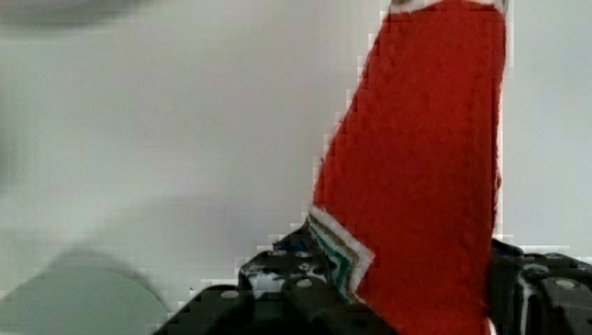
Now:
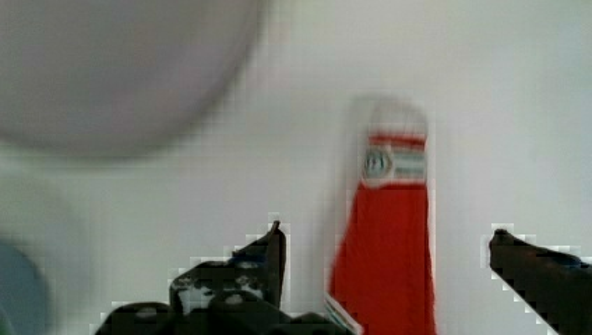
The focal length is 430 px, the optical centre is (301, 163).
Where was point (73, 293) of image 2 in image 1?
out of view
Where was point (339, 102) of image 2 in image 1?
hidden
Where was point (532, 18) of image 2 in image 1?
out of view
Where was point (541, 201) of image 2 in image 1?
out of view
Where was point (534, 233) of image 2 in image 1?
out of view
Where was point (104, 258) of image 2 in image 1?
out of view
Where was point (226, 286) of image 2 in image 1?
on the gripper
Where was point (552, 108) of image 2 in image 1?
out of view
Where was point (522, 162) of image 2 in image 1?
out of view
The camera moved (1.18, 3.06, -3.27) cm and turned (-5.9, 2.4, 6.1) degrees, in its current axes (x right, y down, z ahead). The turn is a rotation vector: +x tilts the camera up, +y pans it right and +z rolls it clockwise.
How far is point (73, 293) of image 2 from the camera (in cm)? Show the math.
Same point in image 1: out of view, so can't triangulate
Depth ≈ 25.3 cm
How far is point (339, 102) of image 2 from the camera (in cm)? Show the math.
Same point in image 1: hidden, so can't triangulate
Depth ≈ 25.9 cm
